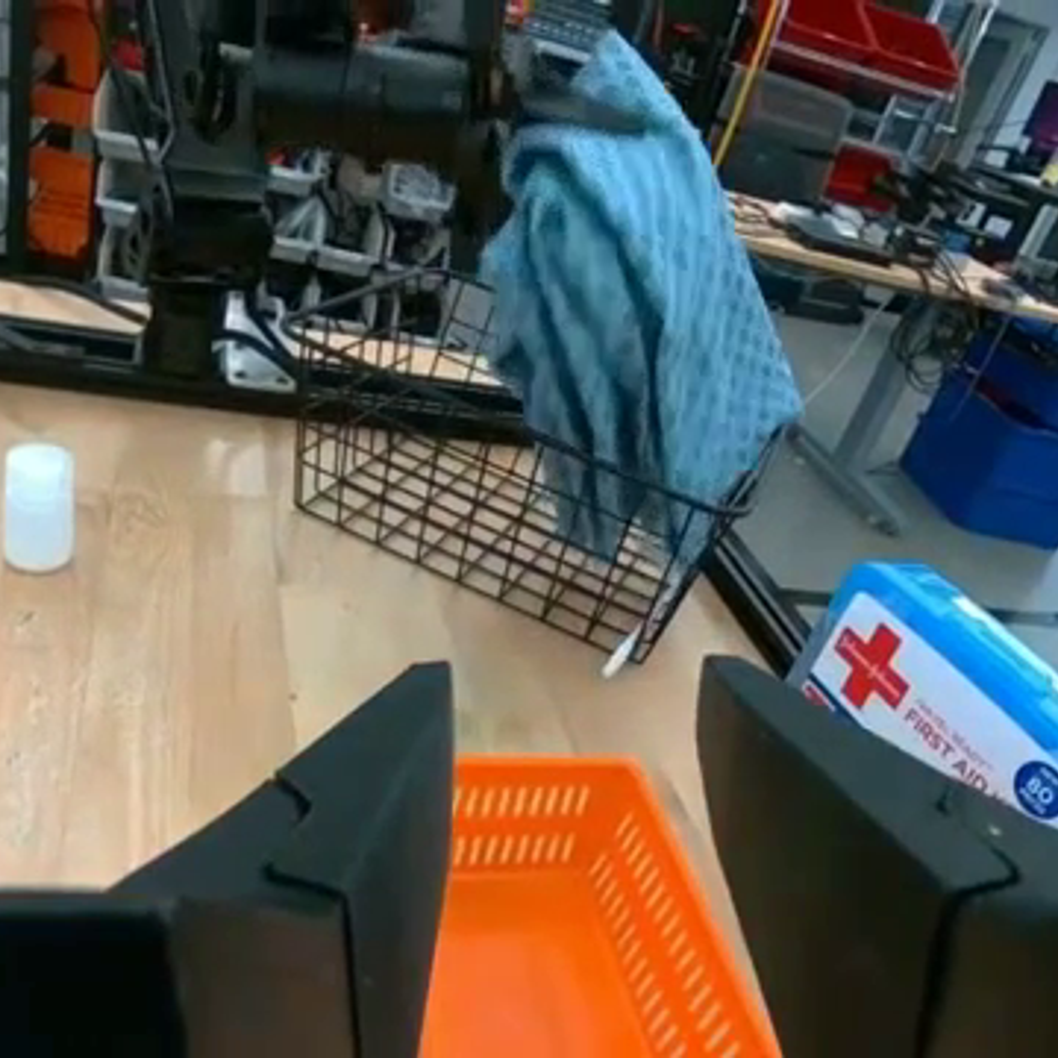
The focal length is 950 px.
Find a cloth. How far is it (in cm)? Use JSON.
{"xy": [636, 351], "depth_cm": 49.1}
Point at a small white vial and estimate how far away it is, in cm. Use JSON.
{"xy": [36, 509], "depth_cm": 47.5}
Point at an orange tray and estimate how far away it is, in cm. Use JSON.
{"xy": [583, 968], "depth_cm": 37.1}
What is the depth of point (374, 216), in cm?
233.2
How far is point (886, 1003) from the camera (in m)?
0.066
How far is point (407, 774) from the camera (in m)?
0.076
